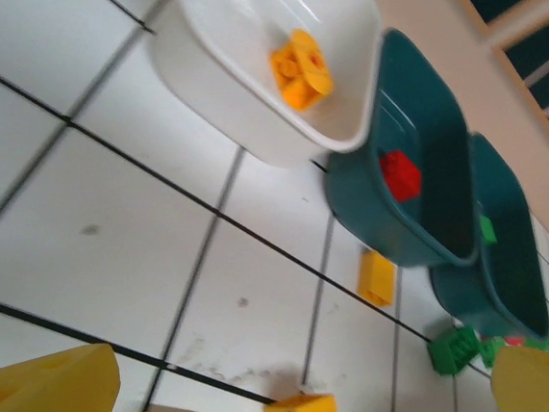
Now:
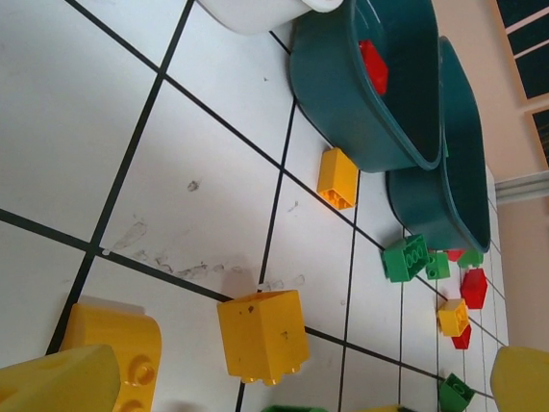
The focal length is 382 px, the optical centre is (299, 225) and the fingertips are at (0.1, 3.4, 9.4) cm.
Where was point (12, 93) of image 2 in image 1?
[110, 249]
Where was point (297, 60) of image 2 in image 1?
[332, 180]
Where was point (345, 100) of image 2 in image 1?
[375, 213]
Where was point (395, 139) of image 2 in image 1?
[425, 242]
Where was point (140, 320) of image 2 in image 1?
out of view
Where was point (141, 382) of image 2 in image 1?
out of view
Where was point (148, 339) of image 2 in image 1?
out of view
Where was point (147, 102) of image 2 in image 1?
[205, 238]
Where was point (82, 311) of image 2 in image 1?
out of view
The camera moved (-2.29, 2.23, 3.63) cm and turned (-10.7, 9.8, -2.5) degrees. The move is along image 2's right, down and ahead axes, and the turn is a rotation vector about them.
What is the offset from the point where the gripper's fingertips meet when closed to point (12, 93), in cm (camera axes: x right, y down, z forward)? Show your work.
Match in image 1: (110, 249)
Lens distortion: small
Without the rotation = (110, 249) rotated by (10.7, -9.8, 2.5) degrees = (19, 165)
Disparity in y = 165 - 93 = 72 px
Pixels from centre = 165 - 225 = -60 px
Depth = (focal length * move down - pixels from centre * move ahead) / disparity = (382 * 2.23 - (-60) * 3.63) / 72 = (851.86 - (-217.8)) / 72 = 1069.66 / 72 = 14.9 cm
Right of the camera = (x - centre x) * depth / focal length = (12 - 299) * 14.9 / 382 = -11.2 cm
Down from the camera = (y - centre y) * depth / focal length = (93 - 225) * 14.9 / 382 = -5.1 cm
From the fingertips = (right, down, depth) - fingertips = (-11.2, -5.1, 14.9) - (0.1, 3.4, 9.4) = (-11.3, -8.5, 5.5) cm
Between the fingers? no
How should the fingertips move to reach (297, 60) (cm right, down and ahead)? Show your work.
Match in image 1: (332, 180)
Lens distortion: small
Without the rotation = (332, 180) rotated by (10.7, -9.8, 2.5) degrees = (270, 105)
Disparity in y = 105 - 60 = 45 px
Pixels from centre = 105 - 225 = -120 px
Depth = (focal length * move down - pixels from centre * move ahead) / disparity = (382 * 2.23 - (-120) * 3.63) / 45 = (851.86 - (-435.6)) / 45 = 1287.46 / 45 = 28.6 cm
Right of the camera = (x - centre x) * depth / focal length = (297 - 299) * 28.6 / 382 = -0.1 cm
Down from the camera = (y - centre y) * depth / focal length = (60 - 225) * 28.6 / 382 = -12.4 cm
From the fingertips = (right, down, depth) - fingertips = (-0.1, -12.4, 28.6) - (0.1, 3.4, 9.4) = (-0.2, -15.8, 19.2) cm
Between the fingers? no
